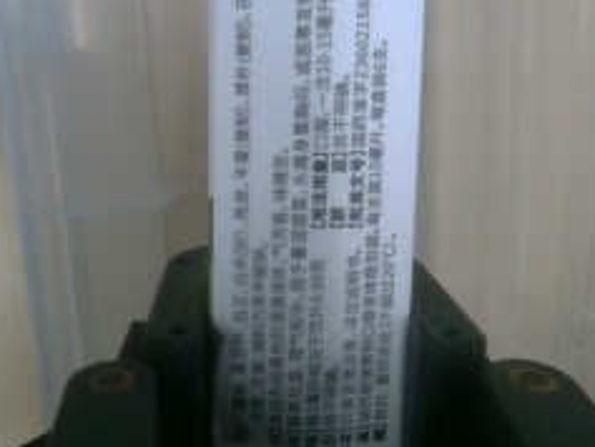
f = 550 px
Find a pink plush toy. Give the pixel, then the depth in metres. The camera can't see the pink plush toy from here.
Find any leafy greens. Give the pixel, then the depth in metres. I don't see any leafy greens in this image.
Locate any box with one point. x=315, y=202
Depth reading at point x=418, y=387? It's about 0.079 m away.
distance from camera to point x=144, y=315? That's 0.194 m.
